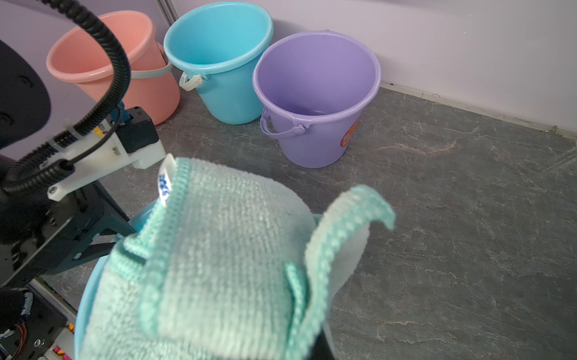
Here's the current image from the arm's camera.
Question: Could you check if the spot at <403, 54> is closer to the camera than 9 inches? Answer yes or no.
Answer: no

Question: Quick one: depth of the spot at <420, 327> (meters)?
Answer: about 0.356 meters

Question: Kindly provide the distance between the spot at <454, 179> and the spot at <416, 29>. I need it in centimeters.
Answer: about 30.3 centimeters

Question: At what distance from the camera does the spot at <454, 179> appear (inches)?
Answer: about 18.0 inches

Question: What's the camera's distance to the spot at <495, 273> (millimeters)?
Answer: about 382 millimeters

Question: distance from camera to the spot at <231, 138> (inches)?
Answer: about 21.2 inches

